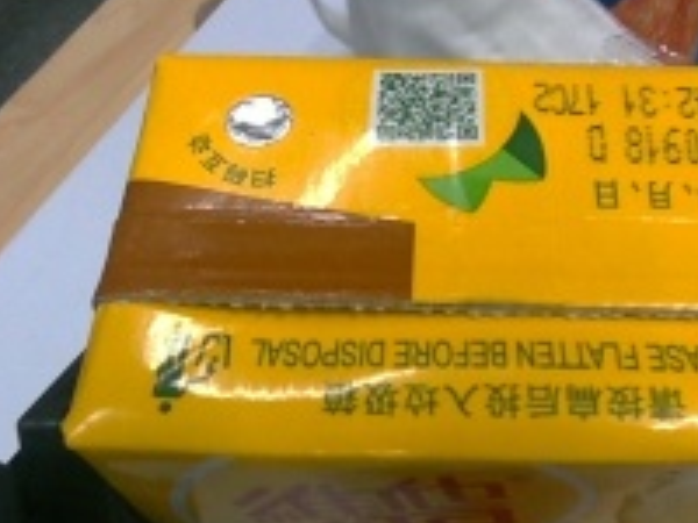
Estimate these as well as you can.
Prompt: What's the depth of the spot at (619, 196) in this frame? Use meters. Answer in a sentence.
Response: From the viewpoint of this photo, the spot at (619, 196) is 0.074 m away.

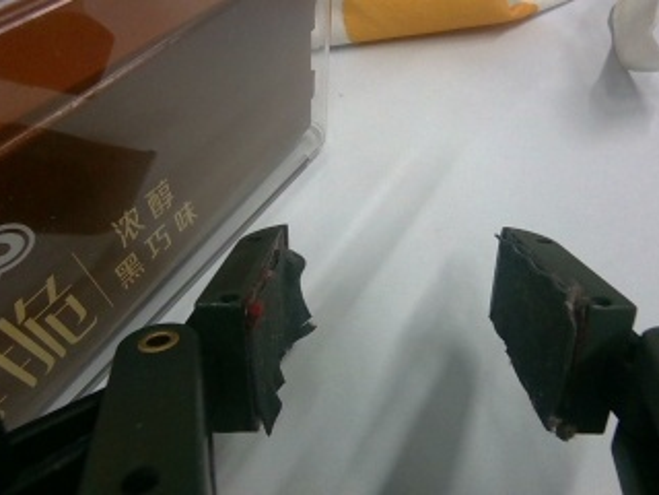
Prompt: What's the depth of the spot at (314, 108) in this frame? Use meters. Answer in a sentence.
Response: From the viewpoint of this photo, the spot at (314, 108) is 0.146 m away.

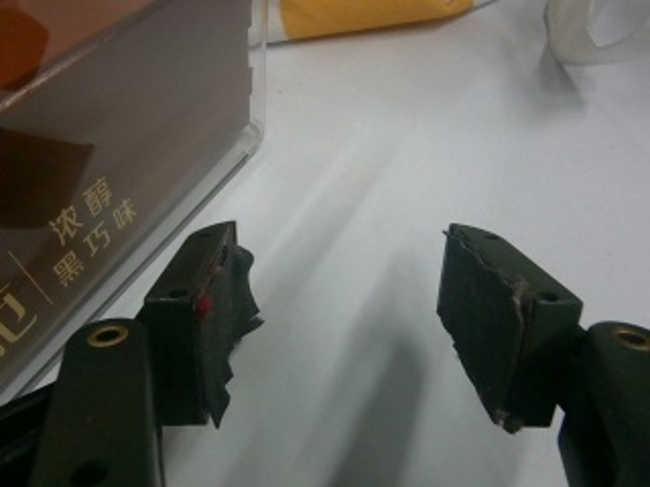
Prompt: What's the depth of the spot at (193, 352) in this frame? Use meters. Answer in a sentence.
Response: From the viewpoint of this photo, the spot at (193, 352) is 0.063 m away.

